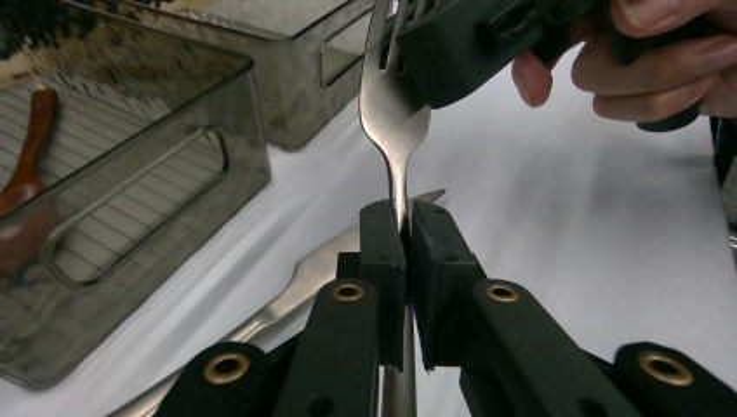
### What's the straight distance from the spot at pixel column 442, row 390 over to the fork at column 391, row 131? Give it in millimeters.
Straight line: 115 millimeters.

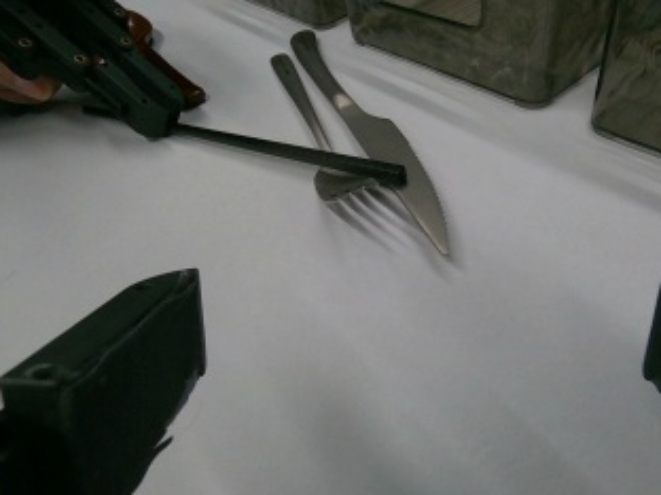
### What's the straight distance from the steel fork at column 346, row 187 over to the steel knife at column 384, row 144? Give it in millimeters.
Straight line: 30 millimeters.

